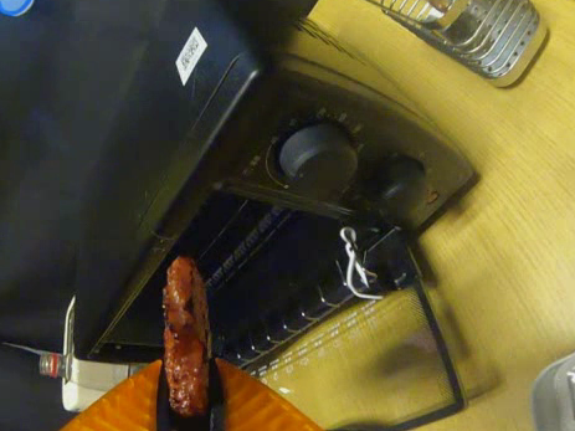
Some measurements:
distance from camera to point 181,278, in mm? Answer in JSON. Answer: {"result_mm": 111}
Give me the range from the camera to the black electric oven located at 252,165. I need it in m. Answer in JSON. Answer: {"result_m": 0.180}
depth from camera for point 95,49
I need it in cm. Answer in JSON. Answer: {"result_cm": 39.4}
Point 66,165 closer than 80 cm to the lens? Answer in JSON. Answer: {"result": true}
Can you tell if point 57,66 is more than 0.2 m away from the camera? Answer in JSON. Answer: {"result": true}
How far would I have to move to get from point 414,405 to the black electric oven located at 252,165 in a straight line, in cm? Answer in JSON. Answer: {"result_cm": 20.7}
